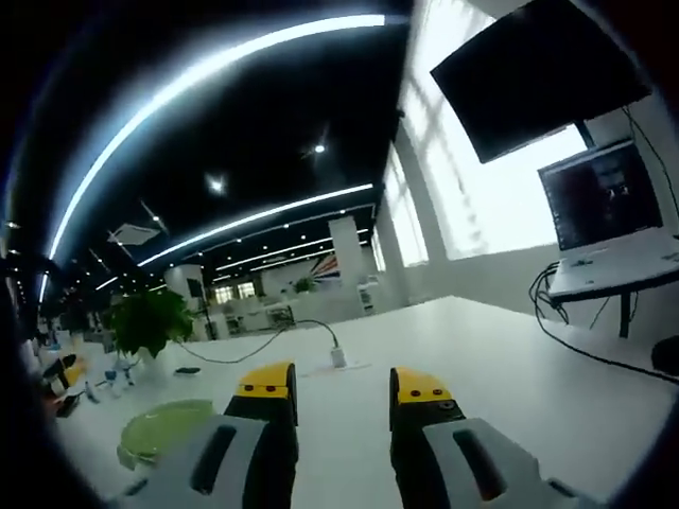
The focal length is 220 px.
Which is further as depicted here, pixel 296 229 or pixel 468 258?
pixel 296 229

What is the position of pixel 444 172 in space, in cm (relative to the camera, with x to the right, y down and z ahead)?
(78.8, -77.4, 171.3)

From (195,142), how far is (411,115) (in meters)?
2.583

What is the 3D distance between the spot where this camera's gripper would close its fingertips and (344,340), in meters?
0.673

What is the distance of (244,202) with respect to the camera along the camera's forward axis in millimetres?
3724

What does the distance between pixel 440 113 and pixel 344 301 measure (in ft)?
5.606

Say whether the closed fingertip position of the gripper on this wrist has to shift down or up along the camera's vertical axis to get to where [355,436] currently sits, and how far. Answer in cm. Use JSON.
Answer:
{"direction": "down", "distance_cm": 18.4}

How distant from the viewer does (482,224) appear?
4.436ft

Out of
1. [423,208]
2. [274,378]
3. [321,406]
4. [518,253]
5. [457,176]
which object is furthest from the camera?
[423,208]

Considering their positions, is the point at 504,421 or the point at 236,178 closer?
the point at 504,421

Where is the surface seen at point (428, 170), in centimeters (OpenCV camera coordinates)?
(75.7, -92.0, 202.7)

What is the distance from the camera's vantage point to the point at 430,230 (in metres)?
2.396

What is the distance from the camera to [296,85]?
68.86 inches

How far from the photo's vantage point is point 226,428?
4.7 centimetres

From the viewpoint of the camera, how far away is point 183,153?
6.716ft

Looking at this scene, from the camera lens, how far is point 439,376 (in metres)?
0.350

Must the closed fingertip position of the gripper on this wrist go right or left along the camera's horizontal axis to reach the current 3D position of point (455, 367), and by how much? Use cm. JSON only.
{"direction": "right", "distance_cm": 18.7}

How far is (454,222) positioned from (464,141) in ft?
2.375

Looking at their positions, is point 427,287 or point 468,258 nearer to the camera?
point 468,258

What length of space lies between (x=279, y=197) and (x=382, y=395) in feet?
13.682

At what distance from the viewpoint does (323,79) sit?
5.719 feet

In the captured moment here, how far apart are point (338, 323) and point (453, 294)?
145.6 cm

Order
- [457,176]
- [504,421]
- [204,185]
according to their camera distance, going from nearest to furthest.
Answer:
[504,421] < [457,176] < [204,185]

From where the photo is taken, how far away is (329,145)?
115.72 inches

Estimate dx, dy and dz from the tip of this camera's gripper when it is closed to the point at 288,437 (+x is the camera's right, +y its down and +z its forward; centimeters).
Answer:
(-3.3, 0.5, -7.0)

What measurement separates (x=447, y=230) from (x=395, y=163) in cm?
175.9

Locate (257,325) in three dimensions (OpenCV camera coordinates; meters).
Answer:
(-2.080, 1.379, 4.472)
